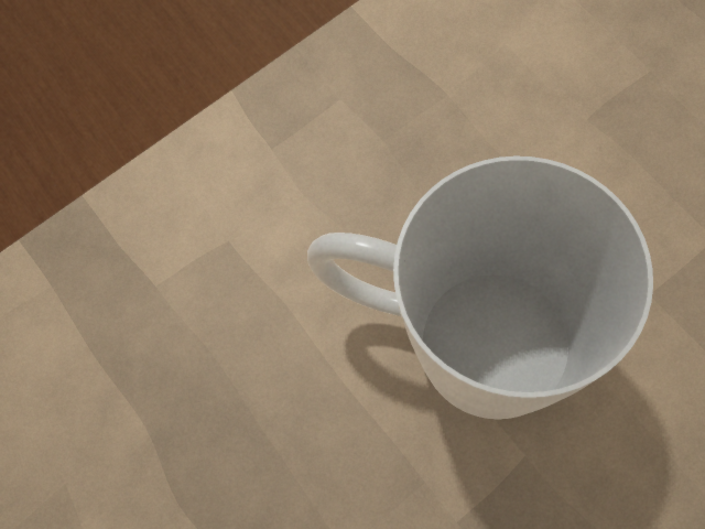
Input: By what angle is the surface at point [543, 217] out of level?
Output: 86 degrees
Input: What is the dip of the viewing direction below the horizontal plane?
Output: 70 degrees
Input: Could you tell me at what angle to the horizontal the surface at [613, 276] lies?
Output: 86 degrees
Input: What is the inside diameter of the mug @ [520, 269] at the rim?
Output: 8.1cm
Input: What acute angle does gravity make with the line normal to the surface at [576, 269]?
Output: 85 degrees
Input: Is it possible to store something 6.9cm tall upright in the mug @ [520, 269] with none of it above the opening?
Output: Yep
